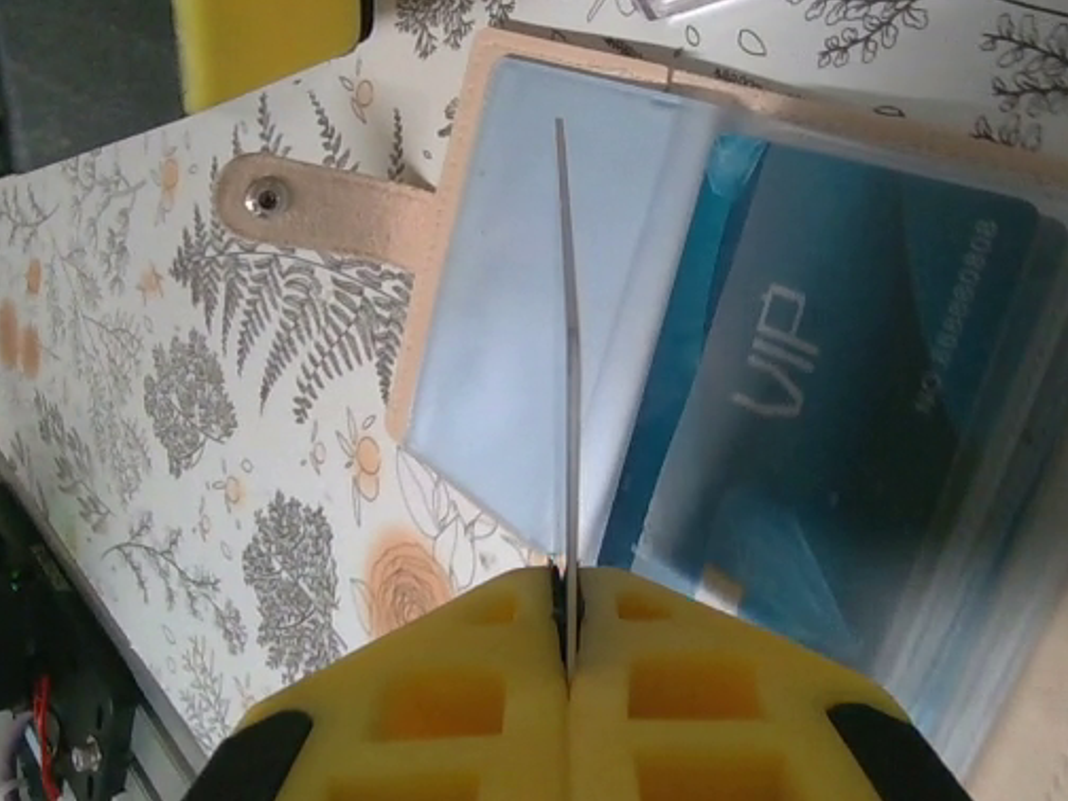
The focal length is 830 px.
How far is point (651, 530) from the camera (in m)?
0.144
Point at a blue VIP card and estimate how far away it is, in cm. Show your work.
Position in the image: (850, 297)
Edges: (662, 328), (977, 446)
Apparent size = √((977 − 662)² + (446 − 328)²) = 336 px
True size ≈ 5.3 cm
Depth = focal length × true size ÷ apparent size = 830 × 5.3 ÷ 336 = 13.1 cm
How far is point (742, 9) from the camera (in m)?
0.151
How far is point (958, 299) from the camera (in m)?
0.111
